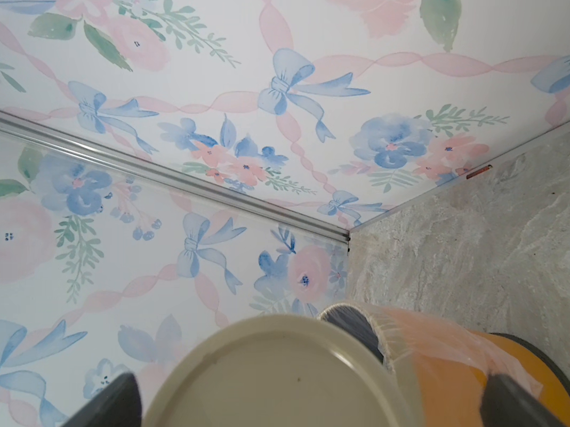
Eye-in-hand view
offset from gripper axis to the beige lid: left: 1 centimeter, then down: 1 centimeter
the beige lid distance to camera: 10 centimeters
